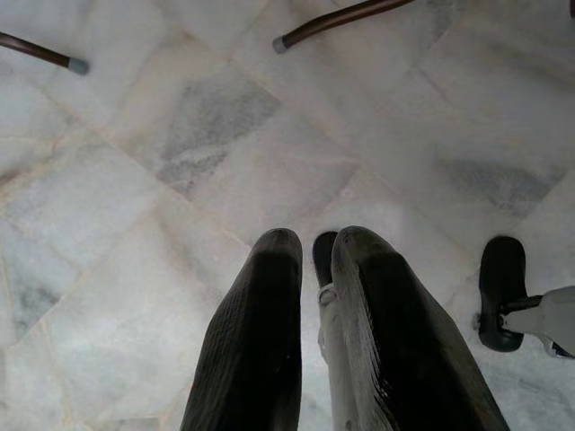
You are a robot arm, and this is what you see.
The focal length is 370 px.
1. I'd like to know which is nearer the camera: the surface at (552, 341) or the surface at (110, 311).
A: the surface at (110, 311)
B: the surface at (552, 341)
B
2. Quick sanity check: the surface at (13, 76) more than 170 centimetres out from the camera?
A: Yes
B: No
B
3. The surface at (93, 397) — depth?
A: 35.2 centimetres
B: 69.9 centimetres
B
